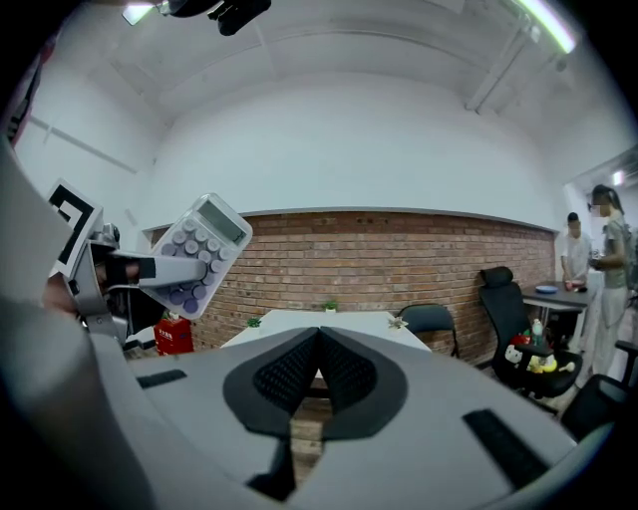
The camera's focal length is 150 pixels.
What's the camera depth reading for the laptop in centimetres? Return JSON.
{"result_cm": null}

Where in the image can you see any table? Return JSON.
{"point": [325, 320]}

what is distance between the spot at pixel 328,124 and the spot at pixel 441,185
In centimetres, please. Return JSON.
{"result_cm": 93.3}

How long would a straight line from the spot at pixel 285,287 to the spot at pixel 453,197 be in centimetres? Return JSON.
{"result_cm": 134.4}

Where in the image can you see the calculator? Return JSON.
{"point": [196, 252]}

